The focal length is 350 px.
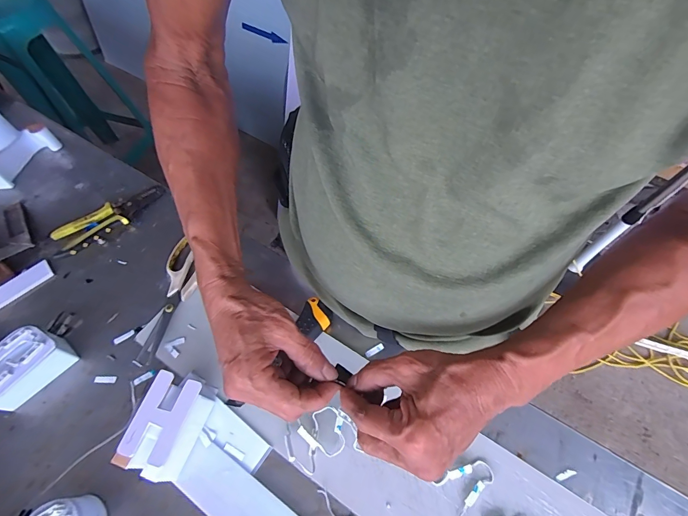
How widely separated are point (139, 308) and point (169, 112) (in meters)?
0.281

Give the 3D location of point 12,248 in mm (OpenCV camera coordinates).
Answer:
(-476, -15, 525)

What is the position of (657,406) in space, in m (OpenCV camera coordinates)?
(1.005, 0.474, 1.098)

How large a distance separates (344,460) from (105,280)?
1.340ft

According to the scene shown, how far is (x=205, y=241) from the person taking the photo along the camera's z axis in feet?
1.030

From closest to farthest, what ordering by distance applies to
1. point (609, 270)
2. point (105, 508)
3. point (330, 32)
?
point (330, 32) → point (609, 270) → point (105, 508)

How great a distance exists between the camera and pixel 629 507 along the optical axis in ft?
1.189

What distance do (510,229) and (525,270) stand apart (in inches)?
1.22

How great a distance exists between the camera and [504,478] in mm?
375

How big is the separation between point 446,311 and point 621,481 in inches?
12.12

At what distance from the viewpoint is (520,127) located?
18.1cm

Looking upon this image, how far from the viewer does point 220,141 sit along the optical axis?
1.147 ft

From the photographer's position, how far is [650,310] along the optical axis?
25.3cm

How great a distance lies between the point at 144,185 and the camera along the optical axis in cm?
60.1

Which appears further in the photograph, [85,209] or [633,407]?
[633,407]

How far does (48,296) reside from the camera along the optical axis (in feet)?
1.653

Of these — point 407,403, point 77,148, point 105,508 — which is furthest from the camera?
point 77,148

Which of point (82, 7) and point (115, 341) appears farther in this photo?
point (82, 7)

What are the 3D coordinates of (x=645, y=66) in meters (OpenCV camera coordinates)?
(0.131, -0.083, 0.147)

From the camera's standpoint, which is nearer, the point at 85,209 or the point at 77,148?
the point at 85,209

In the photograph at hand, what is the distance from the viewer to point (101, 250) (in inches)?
21.18

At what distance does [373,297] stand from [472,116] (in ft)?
0.548

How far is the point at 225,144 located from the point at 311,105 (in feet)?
0.388
